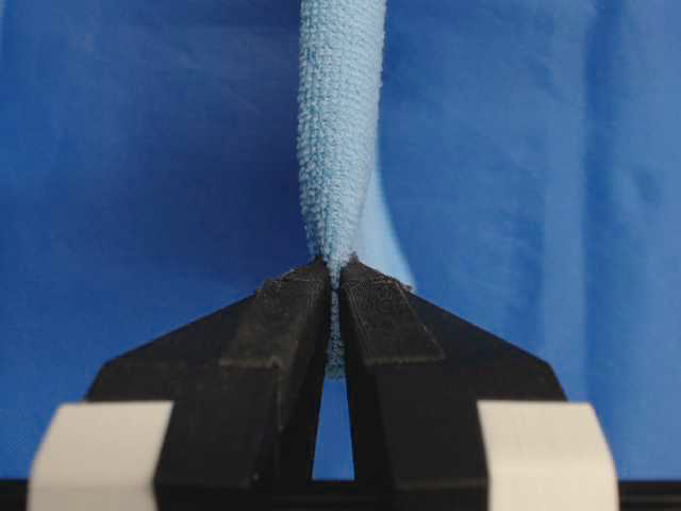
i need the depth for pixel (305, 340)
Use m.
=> 0.113 meters or so.
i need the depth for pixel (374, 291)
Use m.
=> 0.130 meters or so.
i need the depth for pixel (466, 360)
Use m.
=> 0.094 meters or so.
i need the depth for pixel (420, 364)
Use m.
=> 0.094 meters or so.
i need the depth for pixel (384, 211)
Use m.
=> 0.277 meters or so.
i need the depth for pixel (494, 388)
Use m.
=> 0.089 meters or so.
